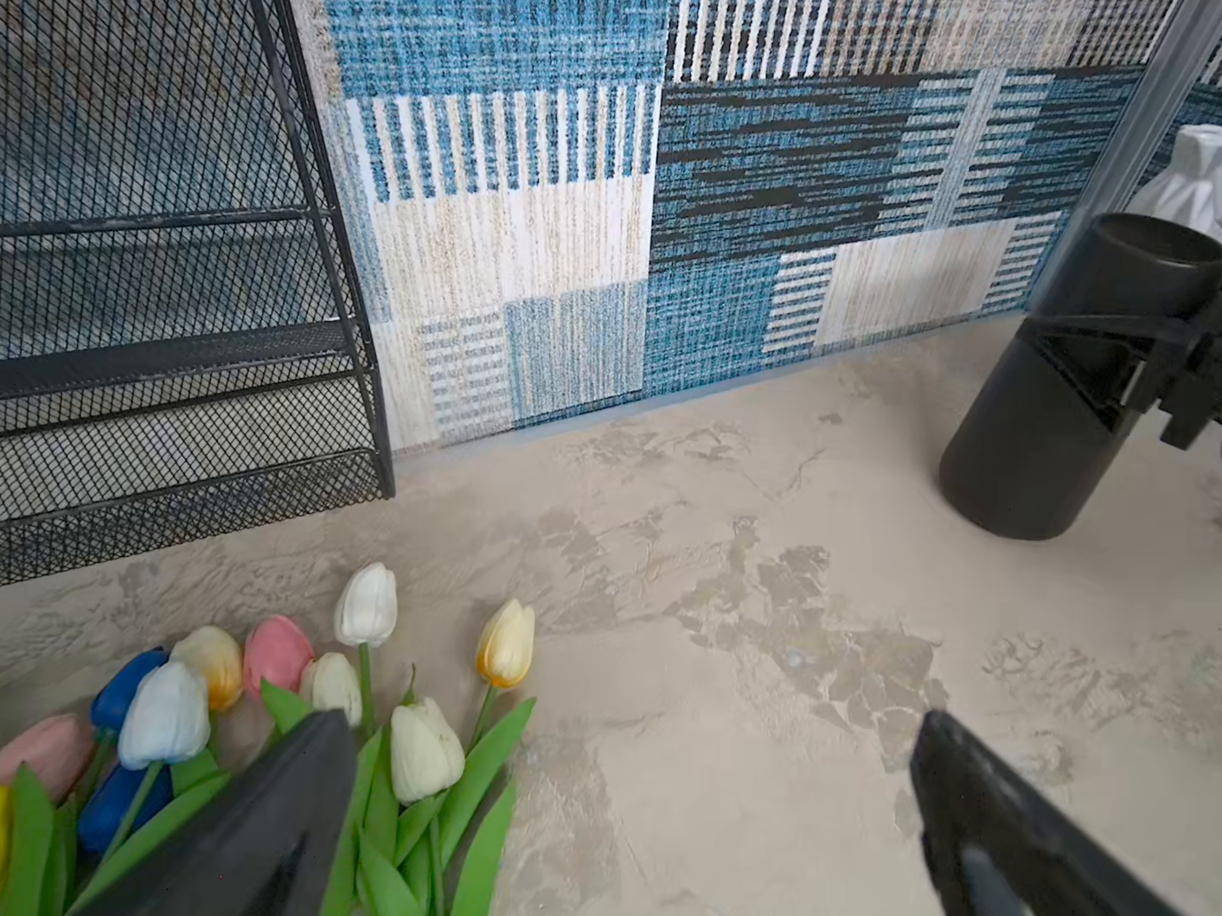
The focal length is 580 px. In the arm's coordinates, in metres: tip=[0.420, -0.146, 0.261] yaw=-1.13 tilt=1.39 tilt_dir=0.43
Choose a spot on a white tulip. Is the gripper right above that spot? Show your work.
White tulip: at (425, 747)
Going straight down, the gripper lands: below the image
Error right in the image ≈ -0.086 m
Error up in the image ≈ 0.090 m
Image right, in the arm's axes = (cos(yaw), sin(yaw)) = (cos(-1.13), sin(-1.13)) = (0.427, -0.904)
Image up, in the arm's axes = (-sin(yaw), cos(yaw)) = (0.904, 0.427)
Move = error right × image right + error up × image up = -0.086 × (0.427, -0.904) + 0.090 × (0.904, 0.427) = (0.045, 0.116) m
Goal = tip + move = (0.420, -0.146) + (0.045, 0.116) = (0.465, -0.030) m
Length of the move = √(0.045² + 0.116²) = 0.124 m
Lined up (within 0.02 m)? 0.124 ≥ 0.02, so no
